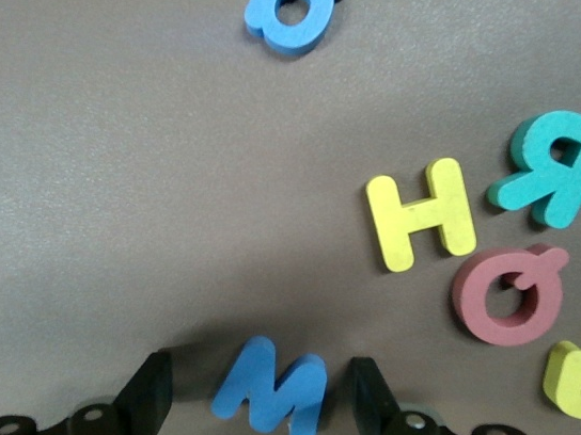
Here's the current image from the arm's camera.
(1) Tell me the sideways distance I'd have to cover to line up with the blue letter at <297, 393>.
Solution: Right 14 mm.
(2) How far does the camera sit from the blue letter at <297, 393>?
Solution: 143 mm.
